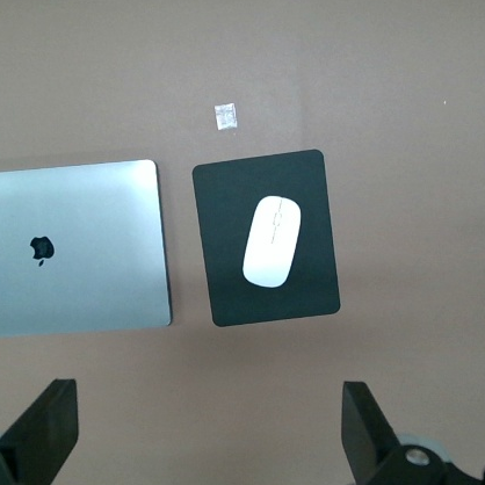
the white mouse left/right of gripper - right
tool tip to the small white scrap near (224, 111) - 0.439 m
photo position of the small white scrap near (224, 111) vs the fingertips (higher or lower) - higher
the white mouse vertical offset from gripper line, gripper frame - up 0.022 m
